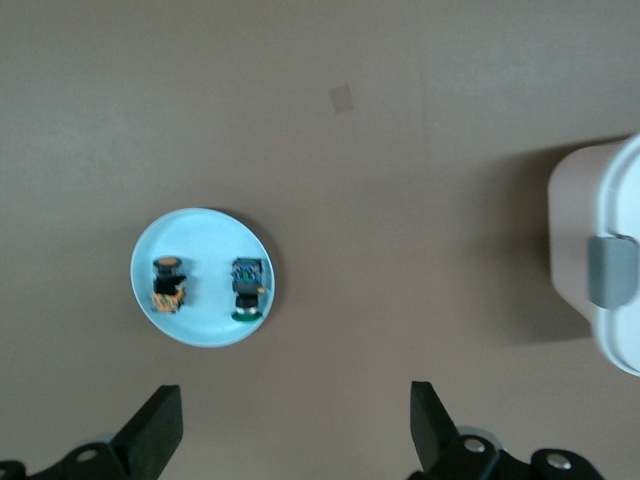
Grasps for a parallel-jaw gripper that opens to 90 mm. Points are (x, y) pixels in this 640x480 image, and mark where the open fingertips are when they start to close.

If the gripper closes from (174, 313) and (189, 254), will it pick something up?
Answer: Yes

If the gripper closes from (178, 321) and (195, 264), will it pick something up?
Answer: No

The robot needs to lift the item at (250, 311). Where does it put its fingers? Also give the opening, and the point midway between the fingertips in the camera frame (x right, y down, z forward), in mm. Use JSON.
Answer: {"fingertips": [[131, 287], [192, 270]], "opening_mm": 90, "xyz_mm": [-213, 46, 508]}

